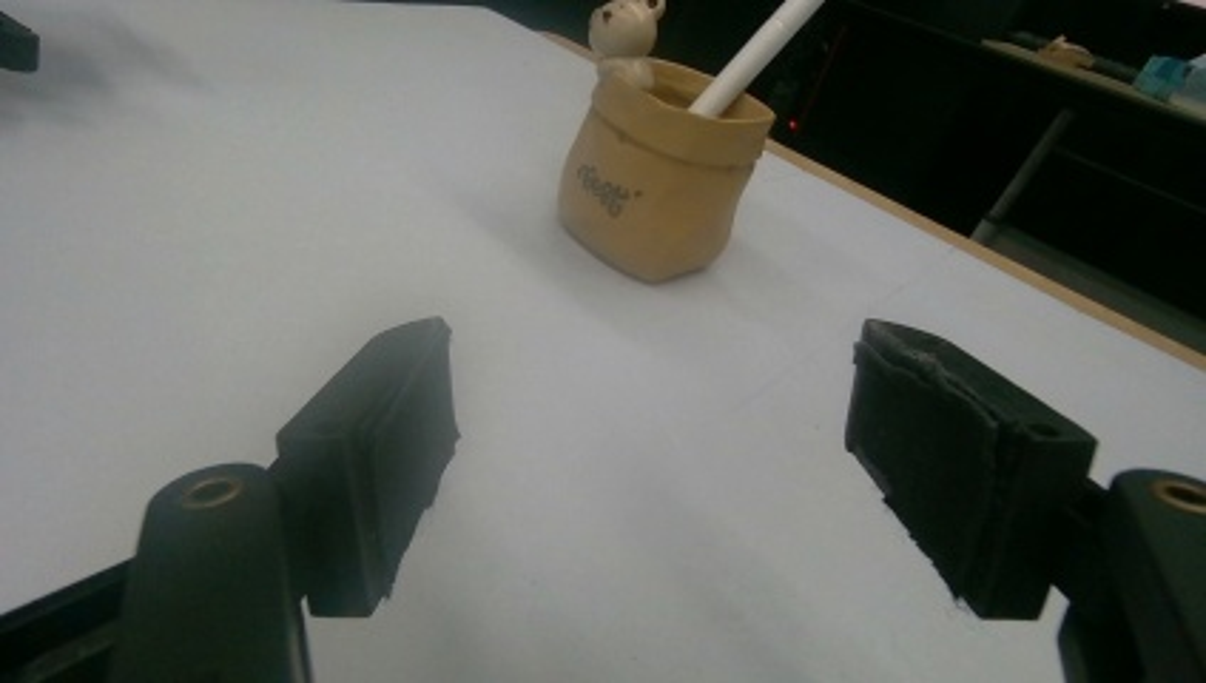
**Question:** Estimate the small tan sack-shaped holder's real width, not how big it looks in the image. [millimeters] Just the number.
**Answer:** 75

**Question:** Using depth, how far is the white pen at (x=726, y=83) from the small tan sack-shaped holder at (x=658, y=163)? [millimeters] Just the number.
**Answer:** 49

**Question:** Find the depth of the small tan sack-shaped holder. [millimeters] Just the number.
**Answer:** 247

